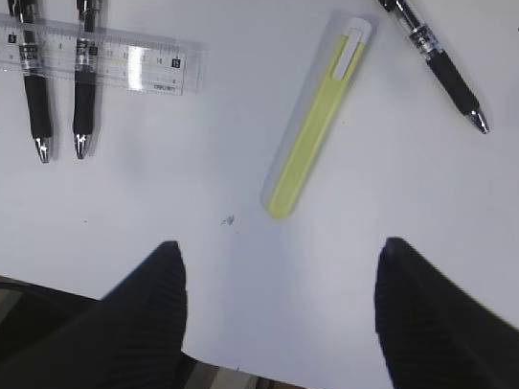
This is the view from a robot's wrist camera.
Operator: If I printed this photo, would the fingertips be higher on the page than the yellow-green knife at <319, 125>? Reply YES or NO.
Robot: NO
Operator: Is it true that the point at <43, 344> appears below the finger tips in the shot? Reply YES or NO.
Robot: YES
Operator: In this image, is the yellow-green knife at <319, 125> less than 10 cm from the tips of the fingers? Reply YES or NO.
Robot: NO
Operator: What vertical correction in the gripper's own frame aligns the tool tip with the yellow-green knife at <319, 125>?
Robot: 2.7 cm down
